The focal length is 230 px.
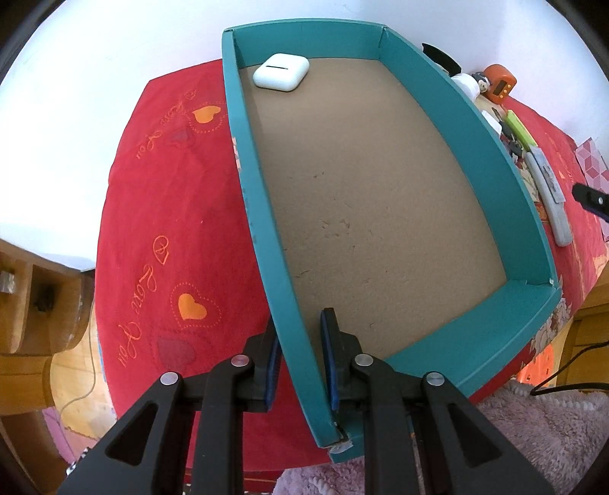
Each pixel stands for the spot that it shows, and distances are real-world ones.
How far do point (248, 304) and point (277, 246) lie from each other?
0.068m

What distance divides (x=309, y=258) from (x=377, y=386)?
84 millimetres

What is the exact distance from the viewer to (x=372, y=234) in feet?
0.462

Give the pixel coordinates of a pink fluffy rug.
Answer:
(532,430)

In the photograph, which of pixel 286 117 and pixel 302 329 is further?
pixel 286 117

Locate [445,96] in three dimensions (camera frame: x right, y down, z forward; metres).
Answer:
(0.126, -0.138, 0.145)

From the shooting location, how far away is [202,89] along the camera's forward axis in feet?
0.645

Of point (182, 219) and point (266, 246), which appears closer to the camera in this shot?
point (266, 246)

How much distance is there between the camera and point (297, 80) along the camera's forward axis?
0.158 meters

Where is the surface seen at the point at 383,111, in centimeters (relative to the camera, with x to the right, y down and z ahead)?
(6.8, -11.9, 16.5)

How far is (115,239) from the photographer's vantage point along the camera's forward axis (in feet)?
0.489

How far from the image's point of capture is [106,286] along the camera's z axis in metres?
0.138

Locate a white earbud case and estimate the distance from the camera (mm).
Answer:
[281,72], 151 mm

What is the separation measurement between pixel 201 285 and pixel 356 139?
15.1 centimetres

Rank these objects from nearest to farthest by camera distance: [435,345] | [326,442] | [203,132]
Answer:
1. [326,442]
2. [435,345]
3. [203,132]

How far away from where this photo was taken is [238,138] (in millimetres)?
103

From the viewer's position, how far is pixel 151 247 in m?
0.151

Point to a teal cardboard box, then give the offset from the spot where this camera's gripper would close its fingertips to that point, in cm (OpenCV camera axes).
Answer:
(244, 159), offset (-2.7, -7.7, -3.1)

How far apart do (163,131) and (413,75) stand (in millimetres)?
255

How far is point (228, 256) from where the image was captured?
0.151m
